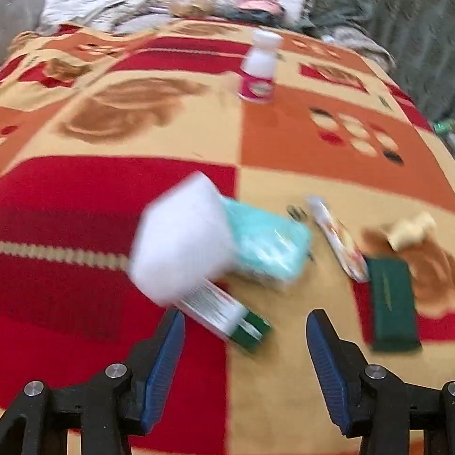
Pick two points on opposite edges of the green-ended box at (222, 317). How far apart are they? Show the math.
Actual size ≈ 2.5 cm
Edge pixels: (212, 332), (235, 299)
Apparent size = sqrt((235 - 212)^2 + (332 - 299)^2) = 40 px
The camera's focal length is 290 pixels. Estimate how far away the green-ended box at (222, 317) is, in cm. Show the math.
Distance from the camera = focal length * actual size / apparent size = 290 * 2.5 / 40 = 18.1 cm
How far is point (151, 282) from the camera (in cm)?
14.9
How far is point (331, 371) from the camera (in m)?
0.084
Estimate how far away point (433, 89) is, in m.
1.641
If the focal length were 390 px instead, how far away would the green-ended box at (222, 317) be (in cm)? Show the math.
Distance from the camera = focal length * actual size / apparent size = 390 * 2.5 / 40 = 24.4 cm
